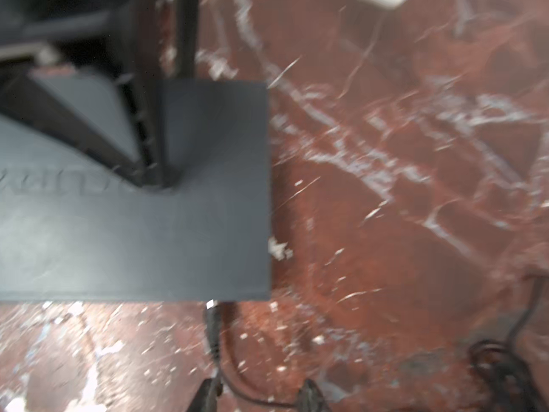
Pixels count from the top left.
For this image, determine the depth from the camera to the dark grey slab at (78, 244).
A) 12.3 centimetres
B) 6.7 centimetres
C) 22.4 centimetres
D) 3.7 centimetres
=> A
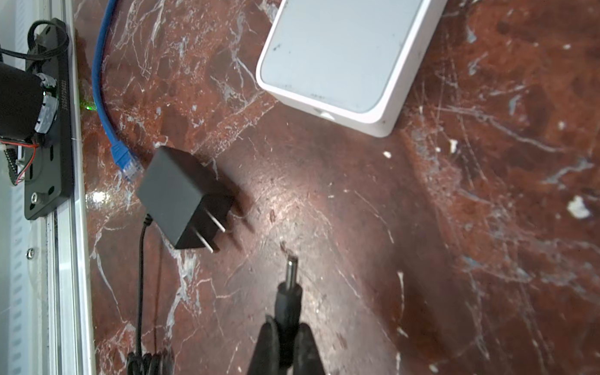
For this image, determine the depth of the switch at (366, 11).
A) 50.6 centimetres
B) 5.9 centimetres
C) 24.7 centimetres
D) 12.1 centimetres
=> D
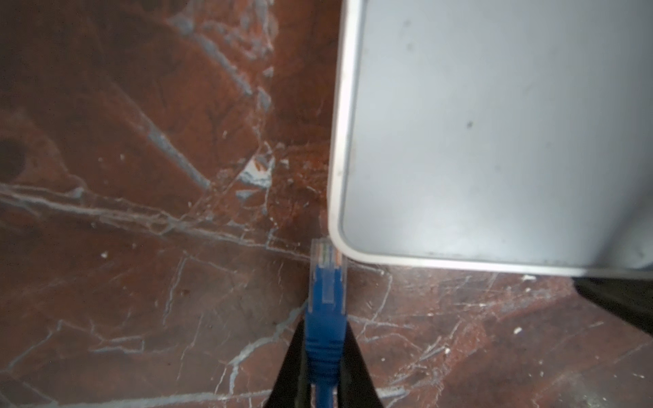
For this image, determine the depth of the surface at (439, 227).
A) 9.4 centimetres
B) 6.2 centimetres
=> B
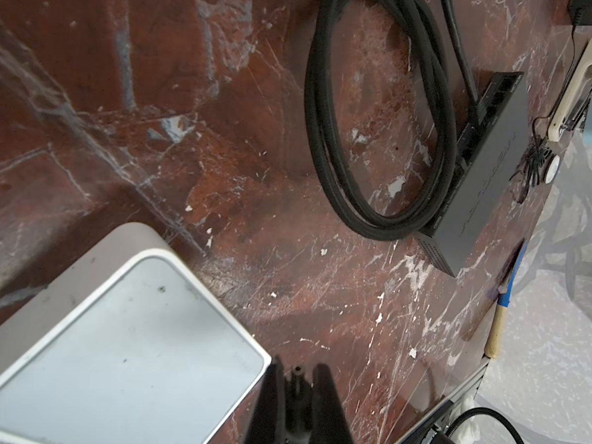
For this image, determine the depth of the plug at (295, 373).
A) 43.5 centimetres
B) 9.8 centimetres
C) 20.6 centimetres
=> B
